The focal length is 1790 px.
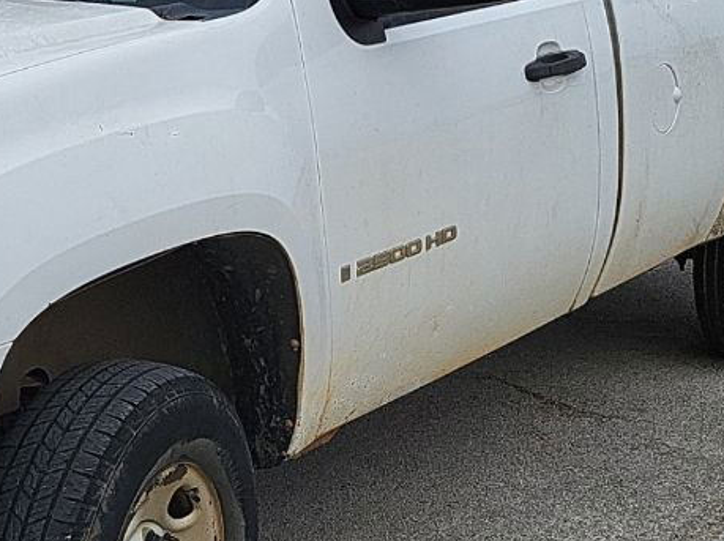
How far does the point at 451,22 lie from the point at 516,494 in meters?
1.47

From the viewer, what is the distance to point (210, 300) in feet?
12.0

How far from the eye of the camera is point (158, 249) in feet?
10.3

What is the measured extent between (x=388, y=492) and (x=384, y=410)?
2.41 ft

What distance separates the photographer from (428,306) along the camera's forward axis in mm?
4054

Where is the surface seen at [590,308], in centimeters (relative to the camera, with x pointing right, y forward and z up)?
(88, 709, -14)

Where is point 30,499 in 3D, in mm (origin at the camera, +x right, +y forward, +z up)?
(-534, 2889, -370)

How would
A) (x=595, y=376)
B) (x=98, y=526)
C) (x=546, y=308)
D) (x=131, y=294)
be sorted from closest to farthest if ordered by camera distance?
(x=98, y=526) → (x=131, y=294) → (x=546, y=308) → (x=595, y=376)

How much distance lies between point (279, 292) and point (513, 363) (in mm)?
2793

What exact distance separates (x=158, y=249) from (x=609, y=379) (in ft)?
10.5

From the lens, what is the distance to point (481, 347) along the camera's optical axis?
445 cm

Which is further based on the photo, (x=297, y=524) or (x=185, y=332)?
(x=297, y=524)

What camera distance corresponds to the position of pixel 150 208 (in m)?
3.11

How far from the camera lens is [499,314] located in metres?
4.42

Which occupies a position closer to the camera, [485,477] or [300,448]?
[300,448]

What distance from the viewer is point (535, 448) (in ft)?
17.6

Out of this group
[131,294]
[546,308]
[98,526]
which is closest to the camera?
[98,526]

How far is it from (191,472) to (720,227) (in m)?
2.85

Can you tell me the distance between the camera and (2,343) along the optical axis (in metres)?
2.79

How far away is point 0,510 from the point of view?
114 inches

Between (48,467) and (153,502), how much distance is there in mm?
339

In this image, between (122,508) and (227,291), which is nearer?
(122,508)

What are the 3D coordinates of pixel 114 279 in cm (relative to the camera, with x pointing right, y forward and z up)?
(-47, 340, -2)
